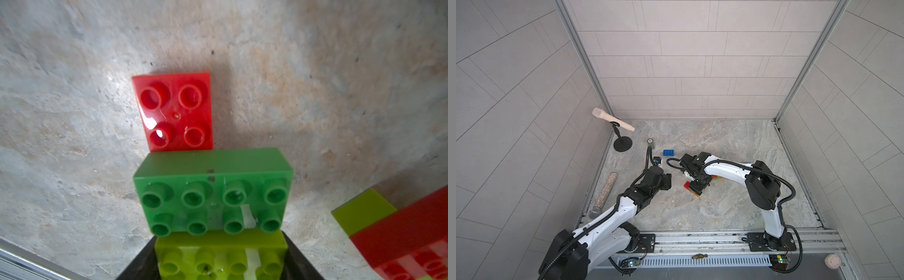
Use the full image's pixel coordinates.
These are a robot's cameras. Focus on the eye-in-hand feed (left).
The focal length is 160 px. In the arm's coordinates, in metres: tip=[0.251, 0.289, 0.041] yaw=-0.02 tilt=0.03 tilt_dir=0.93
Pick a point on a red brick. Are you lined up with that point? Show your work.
Red brick: at (174, 111)
Going straight down, the gripper lands at: (218, 237)
Gap right in the picture ≈ -0.020 m
Gap up in the picture ≈ 0.070 m
Picture right, in the arm's axes = (cos(yaw), sin(yaw)) = (cos(-0.02), sin(-0.02)) = (1.000, -0.020)
Picture up, in the arm's axes = (-sin(yaw), cos(yaw)) = (0.020, 1.000)
Move = gap right · picture right + gap up · picture up = -0.020 · (1.000, -0.020) + 0.070 · (0.020, 1.000) = (-0.019, 0.070) m
Goal = tip + move = (0.251, 0.289) + (-0.019, 0.070) = (0.232, 0.359) m
Distance to move = √((-0.019)² + 0.070²) = 0.073 m
Lined up (within 0.02 m)? 0.073 ≥ 0.02, so no
